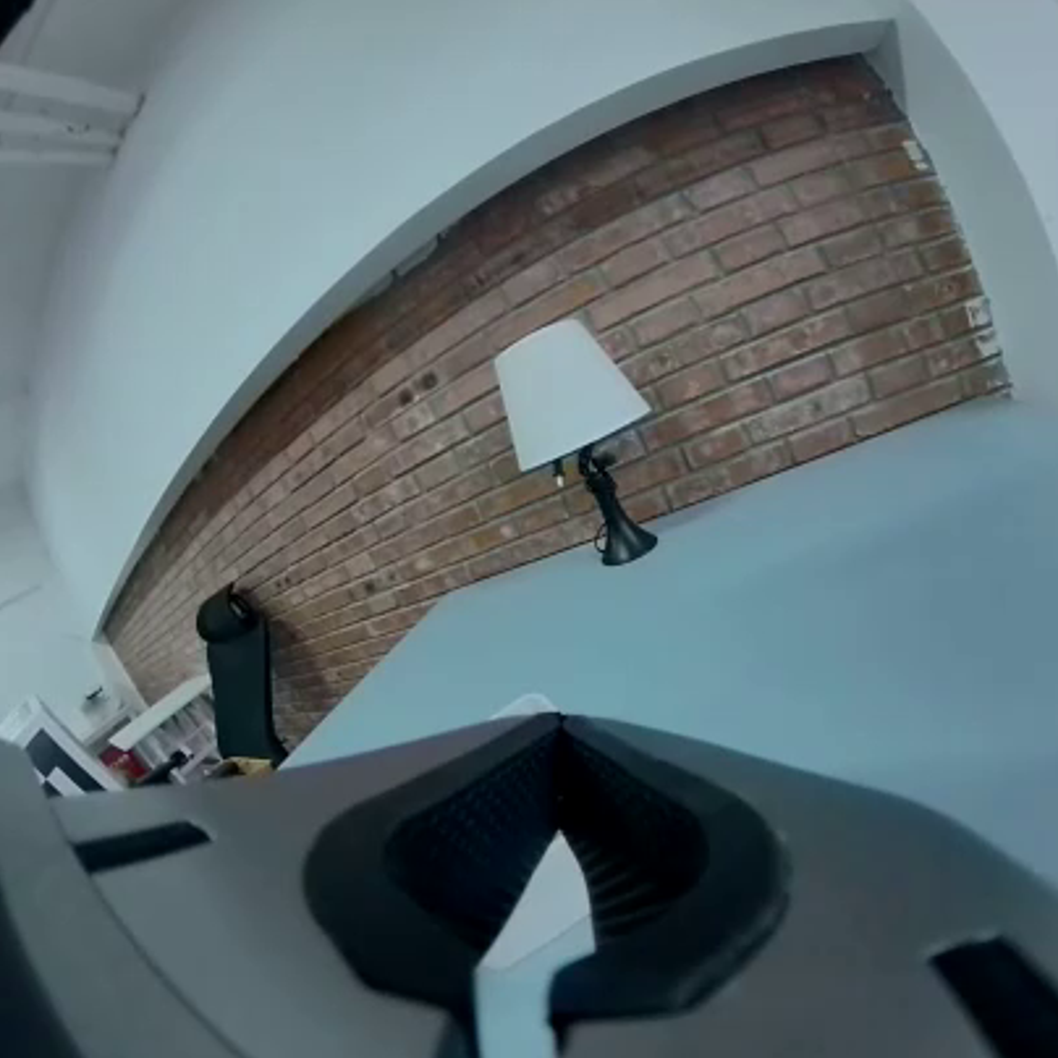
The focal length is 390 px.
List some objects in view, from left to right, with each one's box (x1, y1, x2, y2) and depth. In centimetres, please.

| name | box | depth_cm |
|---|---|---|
| black office chair | [196, 587, 285, 762] | 106.7 |
| white shade table lamp | [495, 319, 657, 566] | 50.6 |

